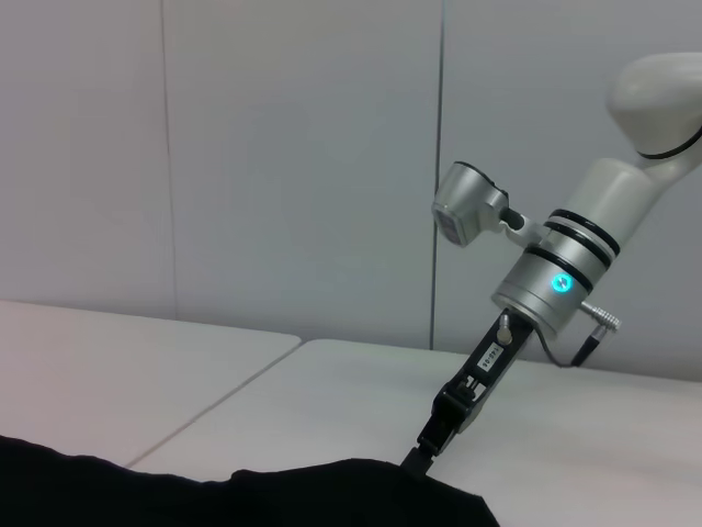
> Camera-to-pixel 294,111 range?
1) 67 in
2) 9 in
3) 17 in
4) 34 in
4
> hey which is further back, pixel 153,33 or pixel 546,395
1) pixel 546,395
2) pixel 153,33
2
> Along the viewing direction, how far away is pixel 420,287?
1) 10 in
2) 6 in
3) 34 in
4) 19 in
3
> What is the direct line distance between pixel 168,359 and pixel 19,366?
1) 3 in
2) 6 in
2
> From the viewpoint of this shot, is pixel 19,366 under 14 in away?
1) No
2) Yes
1
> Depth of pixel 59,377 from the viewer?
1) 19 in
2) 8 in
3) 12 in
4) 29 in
4
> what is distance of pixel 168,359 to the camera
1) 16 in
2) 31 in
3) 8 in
2
